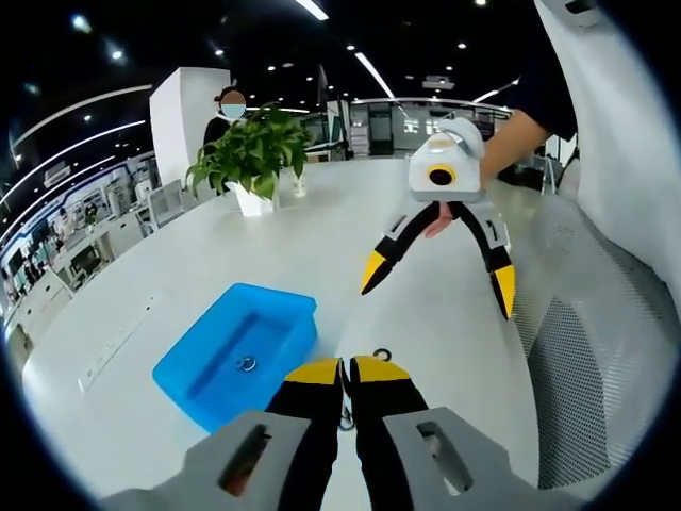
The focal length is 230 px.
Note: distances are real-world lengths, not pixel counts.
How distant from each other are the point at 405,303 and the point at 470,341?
0.100 meters

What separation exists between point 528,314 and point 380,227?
0.355 m

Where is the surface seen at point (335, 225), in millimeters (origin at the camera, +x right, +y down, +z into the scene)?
(-22, -77, 531)

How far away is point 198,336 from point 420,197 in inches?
11.64

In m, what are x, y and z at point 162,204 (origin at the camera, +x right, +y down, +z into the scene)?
(-1.970, -0.566, 1.784)

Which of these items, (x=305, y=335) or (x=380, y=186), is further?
(x=380, y=186)

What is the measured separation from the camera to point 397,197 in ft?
2.262

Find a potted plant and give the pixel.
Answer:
[253, 160]

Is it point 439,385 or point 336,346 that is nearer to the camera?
point 439,385

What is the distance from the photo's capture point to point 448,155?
176 millimetres

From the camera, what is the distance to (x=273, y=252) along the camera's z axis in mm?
442

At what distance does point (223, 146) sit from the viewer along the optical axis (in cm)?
50.2

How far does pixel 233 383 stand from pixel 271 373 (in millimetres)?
74

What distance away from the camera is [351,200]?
69.6cm

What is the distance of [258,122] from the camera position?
0.542 metres

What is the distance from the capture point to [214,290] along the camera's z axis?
346 millimetres

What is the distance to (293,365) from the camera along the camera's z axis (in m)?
0.200

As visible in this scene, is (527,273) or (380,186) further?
(380,186)

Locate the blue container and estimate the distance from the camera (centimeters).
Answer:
(203, 362), 20.4 centimeters
